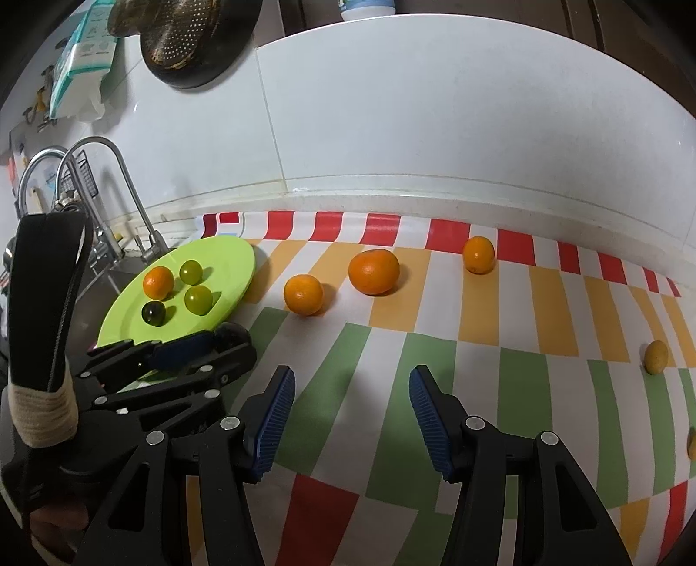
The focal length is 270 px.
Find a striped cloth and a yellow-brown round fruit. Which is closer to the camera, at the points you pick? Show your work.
Striped cloth: pixel (540, 342), depth ≈ 16.4 cm
Yellow-brown round fruit: pixel (303, 291), depth ≈ 20.3 cm
Compare the depths: 16.4 < 20.3
Closer to the camera: striped cloth
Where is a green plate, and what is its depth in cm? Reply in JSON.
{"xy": [225, 258], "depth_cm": 28.6}
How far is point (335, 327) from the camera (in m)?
0.204
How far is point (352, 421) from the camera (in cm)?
14.7
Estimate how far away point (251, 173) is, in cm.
32.4
